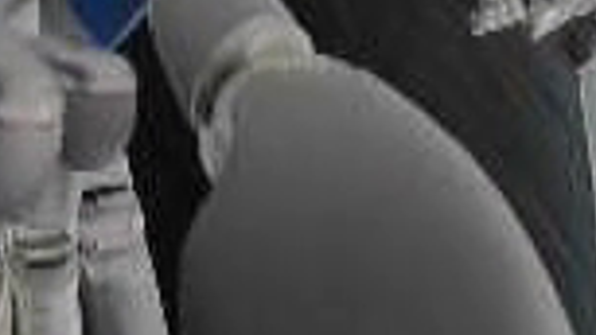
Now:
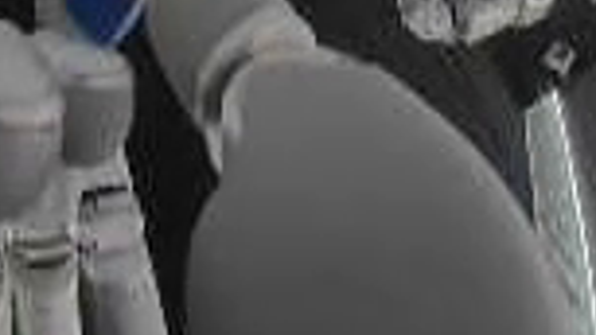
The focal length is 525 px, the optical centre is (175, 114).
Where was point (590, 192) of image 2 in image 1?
out of view
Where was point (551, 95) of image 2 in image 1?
out of view
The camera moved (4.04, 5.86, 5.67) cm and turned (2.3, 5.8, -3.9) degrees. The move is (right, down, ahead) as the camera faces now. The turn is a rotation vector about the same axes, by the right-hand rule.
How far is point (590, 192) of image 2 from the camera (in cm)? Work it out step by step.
Same point in image 1: out of view, so can't triangulate
Depth by eye ≈ 191.2 cm
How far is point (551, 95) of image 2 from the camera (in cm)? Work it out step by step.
Same point in image 1: out of view, so can't triangulate
Depth by eye ≈ 234.9 cm
